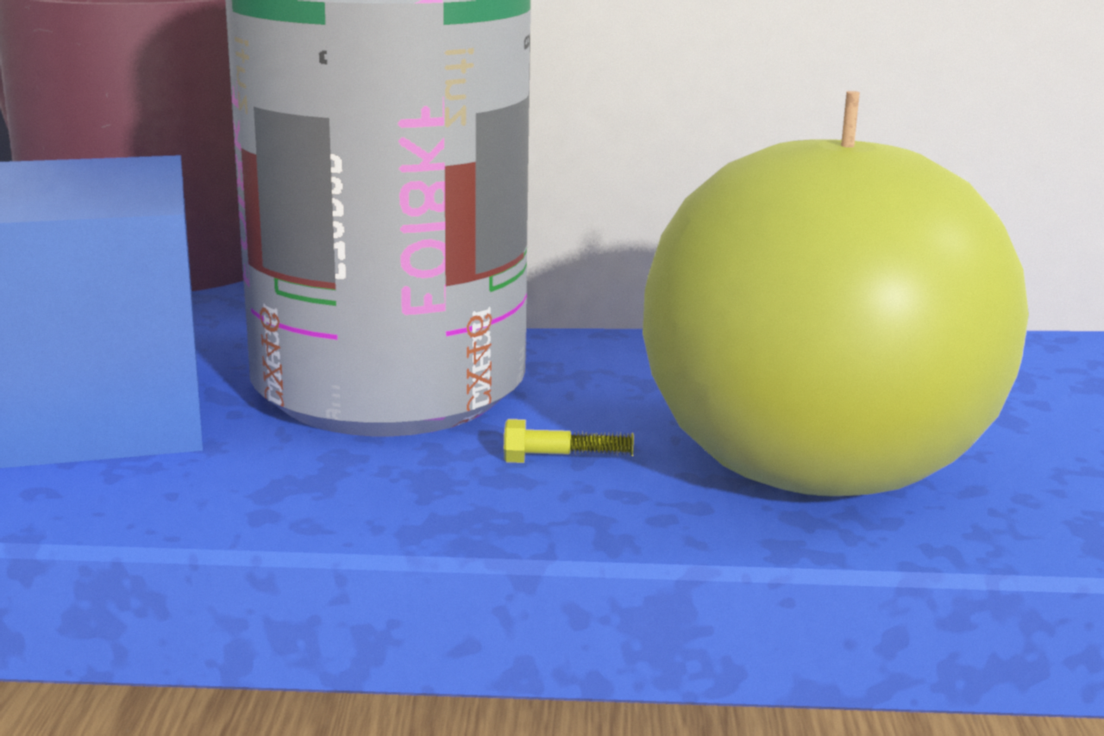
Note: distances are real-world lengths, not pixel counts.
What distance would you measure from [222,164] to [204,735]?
1288mm

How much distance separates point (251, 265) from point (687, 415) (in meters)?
0.099

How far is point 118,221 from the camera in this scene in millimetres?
269

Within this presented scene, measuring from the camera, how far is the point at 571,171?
0.349 meters

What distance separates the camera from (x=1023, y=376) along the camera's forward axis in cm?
34.0

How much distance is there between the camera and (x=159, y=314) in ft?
0.910

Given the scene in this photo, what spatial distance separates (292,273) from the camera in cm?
28.3

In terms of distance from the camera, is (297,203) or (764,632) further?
(297,203)

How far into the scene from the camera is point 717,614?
252 mm

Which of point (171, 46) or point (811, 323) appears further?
point (171, 46)

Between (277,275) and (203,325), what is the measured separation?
3.23 inches

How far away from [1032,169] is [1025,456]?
0.304 feet

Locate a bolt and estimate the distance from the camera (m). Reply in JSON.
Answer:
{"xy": [558, 442], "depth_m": 0.286}

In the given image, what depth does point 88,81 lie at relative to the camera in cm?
36.0

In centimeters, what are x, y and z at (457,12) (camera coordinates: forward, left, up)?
(26.5, 1.8, 6.8)

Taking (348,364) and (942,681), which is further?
(348,364)

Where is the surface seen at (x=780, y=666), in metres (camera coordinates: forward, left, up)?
(0.255, -0.042, -0.055)

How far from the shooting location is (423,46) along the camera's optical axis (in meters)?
0.264
